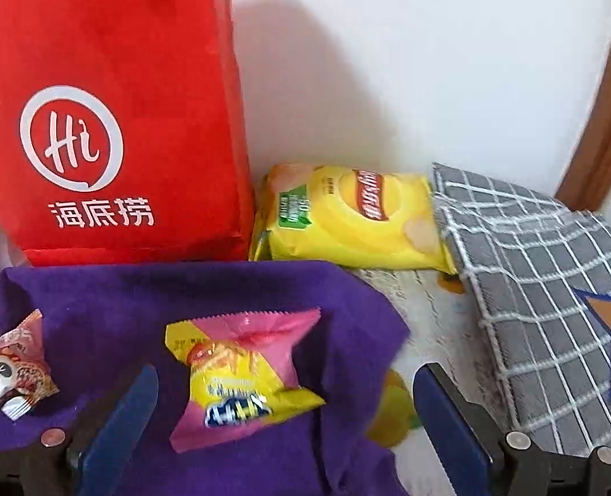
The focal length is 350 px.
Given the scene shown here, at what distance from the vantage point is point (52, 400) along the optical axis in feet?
0.70

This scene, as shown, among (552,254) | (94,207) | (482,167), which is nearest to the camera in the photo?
(94,207)

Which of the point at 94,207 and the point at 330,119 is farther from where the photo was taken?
the point at 330,119

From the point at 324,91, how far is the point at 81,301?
30.4 cm

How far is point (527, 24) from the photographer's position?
0.27m

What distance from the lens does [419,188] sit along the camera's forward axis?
1.132ft

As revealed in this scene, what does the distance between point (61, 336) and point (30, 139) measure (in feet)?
0.57

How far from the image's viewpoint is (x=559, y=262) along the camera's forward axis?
31.9 centimetres

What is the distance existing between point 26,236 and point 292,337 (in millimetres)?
257

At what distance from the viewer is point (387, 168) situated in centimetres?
39.2

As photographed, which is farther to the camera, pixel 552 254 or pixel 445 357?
pixel 552 254

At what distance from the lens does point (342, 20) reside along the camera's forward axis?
27.2 centimetres

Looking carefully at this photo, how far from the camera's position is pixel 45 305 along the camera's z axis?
270 mm

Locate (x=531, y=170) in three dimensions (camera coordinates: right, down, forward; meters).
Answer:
(0.315, -0.112, 0.413)

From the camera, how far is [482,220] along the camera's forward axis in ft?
1.03

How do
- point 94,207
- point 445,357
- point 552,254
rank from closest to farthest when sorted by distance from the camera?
point 94,207, point 445,357, point 552,254

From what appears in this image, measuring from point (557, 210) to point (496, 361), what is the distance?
0.883ft

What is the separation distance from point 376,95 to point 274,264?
0.658 ft

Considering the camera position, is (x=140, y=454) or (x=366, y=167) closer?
(x=140, y=454)

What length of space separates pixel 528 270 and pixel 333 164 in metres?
0.24

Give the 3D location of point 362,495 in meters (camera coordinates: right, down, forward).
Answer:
(0.035, 0.142, 0.166)

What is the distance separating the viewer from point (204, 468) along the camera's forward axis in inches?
7.73

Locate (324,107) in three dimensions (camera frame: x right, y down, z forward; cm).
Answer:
(2.0, -14.1, 33.4)
